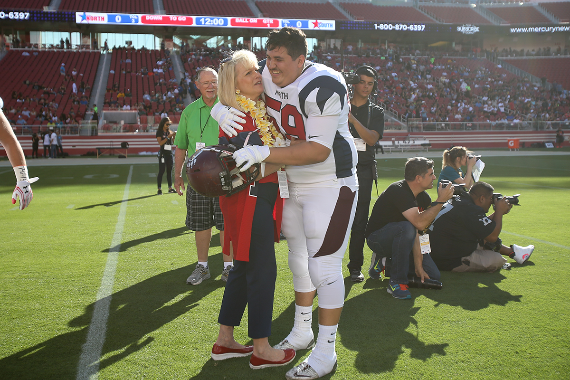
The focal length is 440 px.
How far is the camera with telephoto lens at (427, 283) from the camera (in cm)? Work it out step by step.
Endpoints: (408, 281), (442, 284)
Actual span ≈ 32.8 cm
Span in pixels = √((442 − 408)² + (284 − 281)²) = 34 px
Depth = focal length × actual span ÷ span in pixels = 440 × 32.8 ÷ 34 = 424.5 cm
